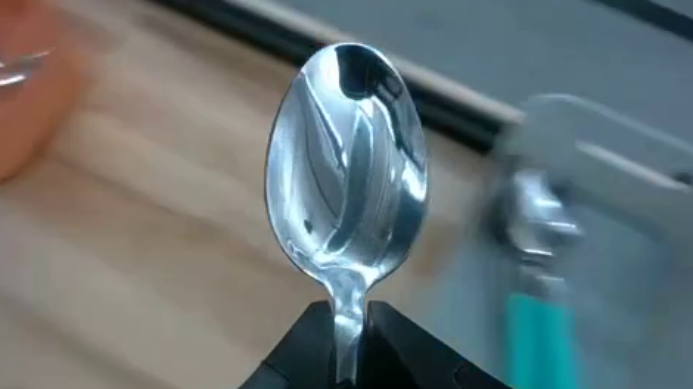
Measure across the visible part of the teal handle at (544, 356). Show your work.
Physical span ≈ 3.3 cm
Opposite edges: (511, 362), (575, 352)
Apparent span = √((575 - 511)² + (362 - 352)²) = 65 px
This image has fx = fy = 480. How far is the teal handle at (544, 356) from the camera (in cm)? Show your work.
Depth = focal length · physical span / apparent span = 480 · 3.3 / 65 = 24.4 cm
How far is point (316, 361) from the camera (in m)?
0.07
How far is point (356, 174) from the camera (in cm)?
11.3
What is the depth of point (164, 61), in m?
0.34
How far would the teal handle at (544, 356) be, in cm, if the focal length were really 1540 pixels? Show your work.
Depth = focal length · physical span / apparent span = 1540 · 3.3 / 65 = 78.2 cm
